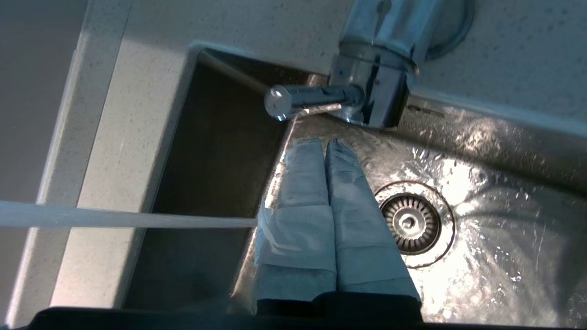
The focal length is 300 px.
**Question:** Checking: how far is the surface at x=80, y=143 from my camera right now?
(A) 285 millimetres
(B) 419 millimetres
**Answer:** (B)

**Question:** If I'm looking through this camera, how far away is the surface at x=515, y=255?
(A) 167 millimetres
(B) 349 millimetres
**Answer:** (B)

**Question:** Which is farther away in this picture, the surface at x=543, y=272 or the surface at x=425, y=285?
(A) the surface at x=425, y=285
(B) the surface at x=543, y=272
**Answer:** (A)

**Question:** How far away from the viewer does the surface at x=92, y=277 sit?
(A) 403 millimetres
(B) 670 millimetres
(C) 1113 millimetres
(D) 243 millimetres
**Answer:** (A)

